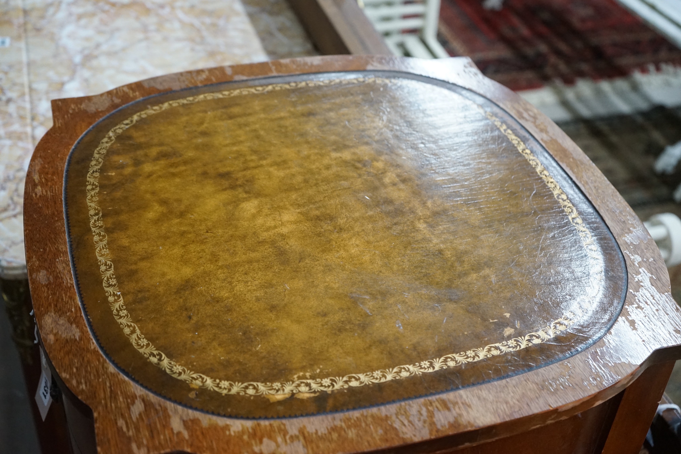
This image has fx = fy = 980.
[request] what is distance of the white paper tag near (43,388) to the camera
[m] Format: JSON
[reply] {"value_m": 0.748}
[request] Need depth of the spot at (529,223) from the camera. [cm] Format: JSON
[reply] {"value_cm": 75.6}
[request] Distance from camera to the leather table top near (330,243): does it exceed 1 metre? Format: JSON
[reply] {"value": false}
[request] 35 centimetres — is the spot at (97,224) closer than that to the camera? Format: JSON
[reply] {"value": false}
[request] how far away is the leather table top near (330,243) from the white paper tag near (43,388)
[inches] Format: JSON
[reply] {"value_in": 9.7}
